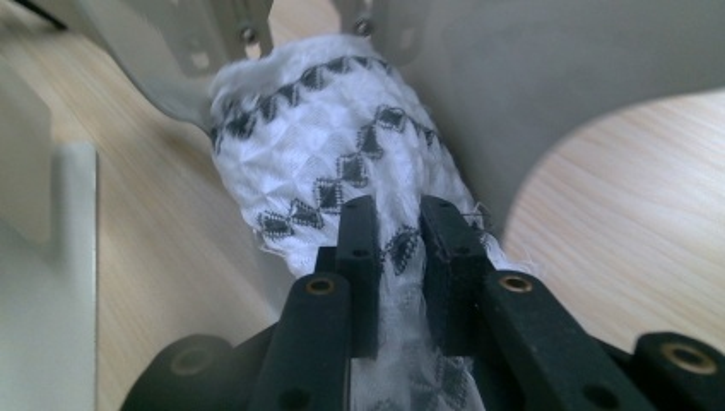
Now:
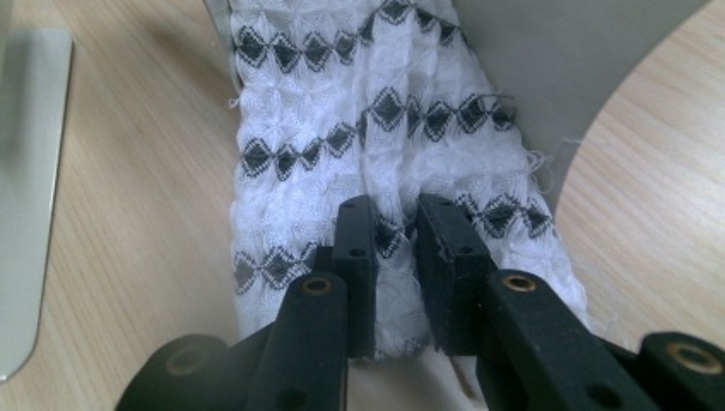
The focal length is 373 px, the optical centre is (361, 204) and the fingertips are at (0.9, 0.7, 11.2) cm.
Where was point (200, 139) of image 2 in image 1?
[212, 227]
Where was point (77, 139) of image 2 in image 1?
[109, 238]
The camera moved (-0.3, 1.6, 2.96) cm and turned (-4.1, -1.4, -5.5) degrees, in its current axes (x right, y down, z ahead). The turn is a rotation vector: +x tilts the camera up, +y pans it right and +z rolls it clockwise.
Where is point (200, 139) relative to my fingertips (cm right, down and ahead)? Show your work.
In image 1: (212, 227)
Lens distortion: small
With the camera's turn undone = (212, 227) rotated by (4.1, 1.4, 5.5) degrees = (222, 186)
Parallax in y = 186 − 139 = 47 px
Pixels from centre = 186 − 204 = -18 px
Depth = (focal length × move down − pixels from centre × move ahead) / parallax = (373 × 1.6 − (-18) × 2.96) / 47 = (596.8 − (-53.28)) / 47 = 650.08 / 47 = 13.8 cm
Right of the camera = (x − centre x) × depth / focal length = (200 − 361) × 13.8 / 373 = -6.0 cm
Down from the camera = (y − centre y) × depth / focal length = (139 − 204) × 13.8 / 373 = -2.4 cm
Offset = (right, down, depth) − fingertips = (-6.0, -2.4, 13.8) − (0.9, 0.7, 11.2) = (-6.9, -3.1, 2.6) cm
Is that point where the fingertips would close? no
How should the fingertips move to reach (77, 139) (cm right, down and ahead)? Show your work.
In image 1: (109, 238)
Lens distortion: small
With the camera's turn undone = (109, 238) rotated by (4.1, 1.4, 5.5) degrees = (122, 188)
Parallax in y = 188 − 139 = 49 px
Pixels from centre = 188 − 204 = -16 px
Depth = (focal length × move down − pixels from centre × move ahead) / parallax = (373 × 1.6 − (-16) × 2.96) / 49 = (596.8 − (-47.36)) / 49 = 644.16 / 49 = 13.1 cm
Right of the camera = (x − centre x) × depth / focal length = (77 − 361) × 13.1 / 373 = -10.0 cm
Down from the camera = (y − centre y) × depth / focal length = (139 − 204) × 13.1 / 373 = -2.3 cm
Offset = (right, down, depth) − fingertips = (-10.0, -2.3, 13.1) − (0.9, 0.7, 11.2) = (-10.9, -3.0, 1.9) cm
Is that point where the fingertips would close? no
